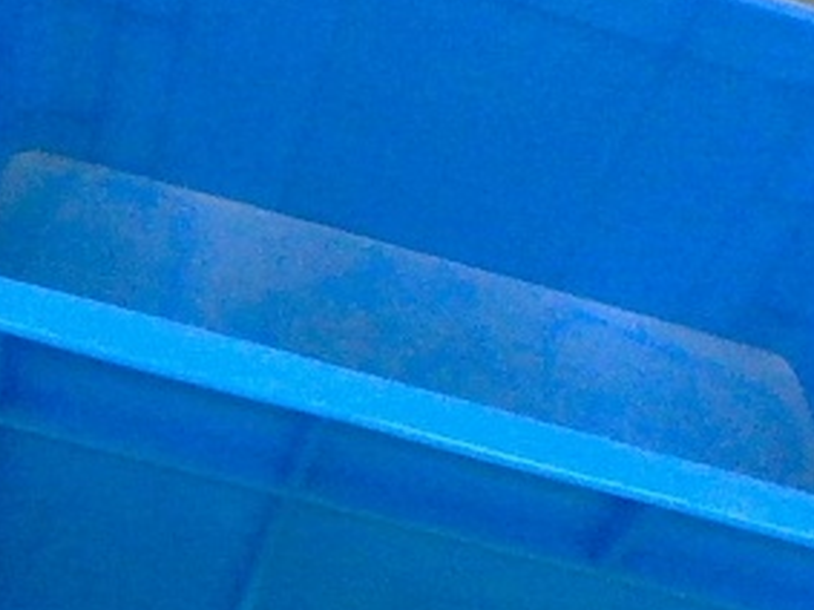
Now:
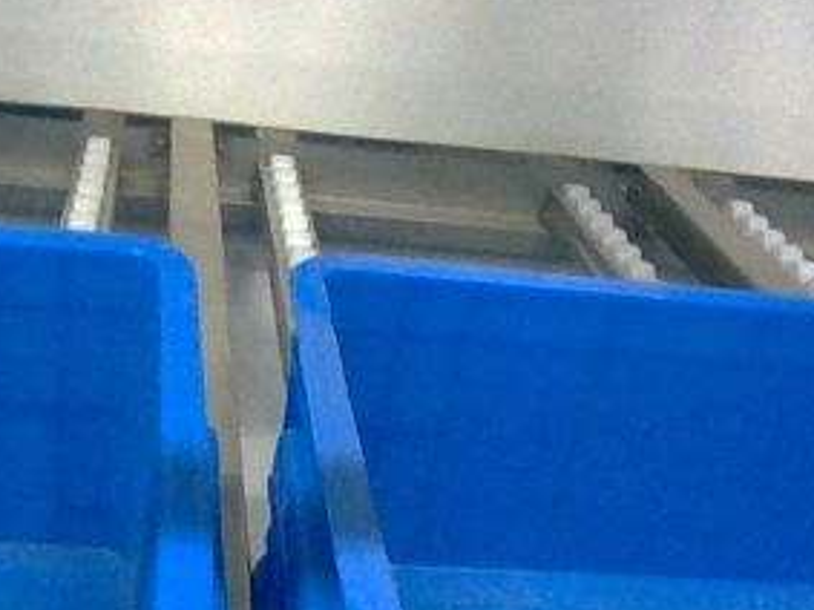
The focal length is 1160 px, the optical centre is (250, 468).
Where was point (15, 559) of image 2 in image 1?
[669, 337]
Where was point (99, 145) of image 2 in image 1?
out of view
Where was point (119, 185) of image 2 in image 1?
out of view
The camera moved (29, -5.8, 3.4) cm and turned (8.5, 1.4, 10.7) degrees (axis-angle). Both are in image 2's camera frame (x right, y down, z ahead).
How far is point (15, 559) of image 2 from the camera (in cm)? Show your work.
In image 1: (669, 337)
Lens distortion: small
Corrected for the turn = (669, 337) rotated by (-8.5, -1.4, -10.7) degrees = (618, 438)
Parallax in x = 618 − 15 = 603 px
Pixels from centre = 618 − 250 = 368 px
Depth = (focal length × move right − pixels from centre × move ahead) / parallax = (1160 × 29 − 368 × 3.4) / 603 = (33640 − 1251.2) / 603 = 32388.8 / 603 = 53.7 cm
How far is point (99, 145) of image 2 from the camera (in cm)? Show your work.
In image 1: out of view, so can't triangulate
Depth ≈ 104.9 cm
